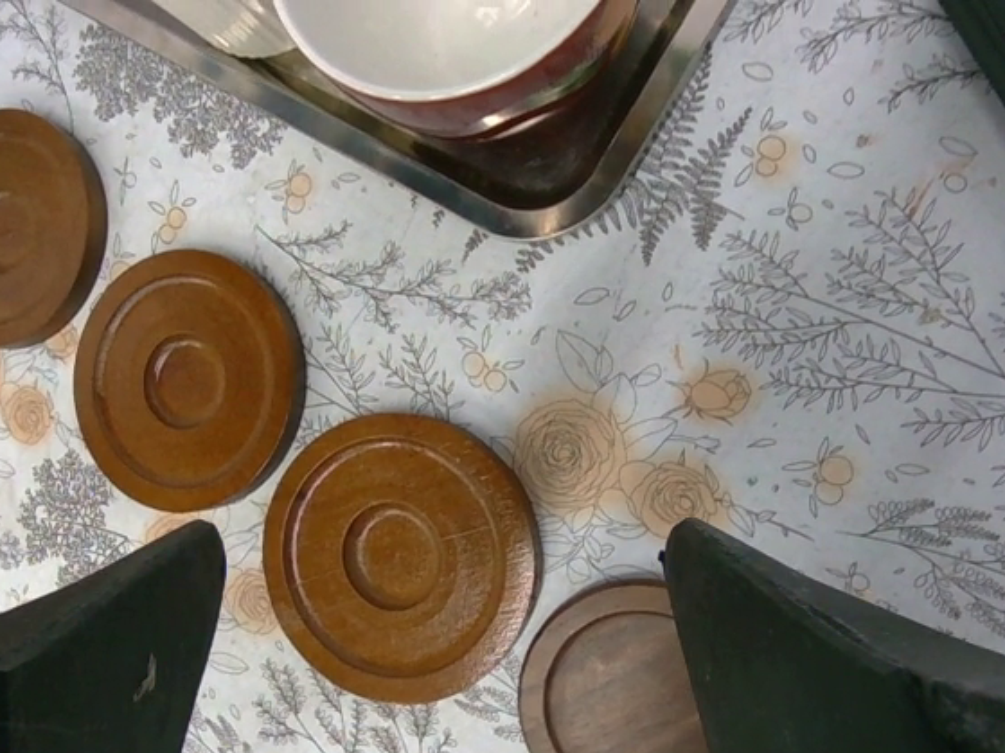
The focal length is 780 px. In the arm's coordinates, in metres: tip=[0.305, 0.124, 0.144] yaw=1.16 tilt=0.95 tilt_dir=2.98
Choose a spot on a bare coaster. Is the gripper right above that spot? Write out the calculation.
Bare coaster: at (401, 554)
Where the gripper would land: (573, 501)
Gap right in the image ≈ -0.064 m
Gap up in the image ≈ -0.020 m
Image right, in the arm's axes = (cos(yaw), sin(yaw)) = (cos(1.16), sin(1.16)) = (0.399, 0.917)
Image up, in the arm's axes = (-sin(yaw), cos(yaw)) = (-0.917, 0.399)
Move = gap right · image right + gap up · image up = -0.064 · (0.399, 0.917) + (-0.020) · (-0.917, 0.399) = (-0.007, -0.067) m
New position = tip + move = (0.305, 0.124) + (-0.007, -0.067) = (0.298, 0.057) m
Length of the move = √((-0.007)² + (-0.067)²) = 0.067 m
Lined up (within 0.02 m)? 0.067 ≥ 0.02, so no
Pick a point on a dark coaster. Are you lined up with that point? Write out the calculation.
Dark coaster: at (613, 710)
Where the gripper would land: (573, 501)
Gap right in the image ≈ 0.015 m
Gap up in the image ≈ -0.072 m
Image right, in the arm's axes = (cos(yaw), sin(yaw)) = (cos(1.16), sin(1.16)) = (0.399, 0.917)
Image up, in the arm's axes = (-sin(yaw), cos(yaw)) = (-0.917, 0.399)
Move = gap right · image right + gap up · image up = 0.015 · (0.399, 0.917) + (-0.072) · (-0.917, 0.399) = (0.072, -0.015) m
New position = tip + move = (0.305, 0.124) + (0.072, -0.015) = (0.377, 0.109) m
Length of the move = √(0.072² + (-0.015)²) = 0.074 m
Lined up (within 0.02 m)? 0.074 ≥ 0.02, so no
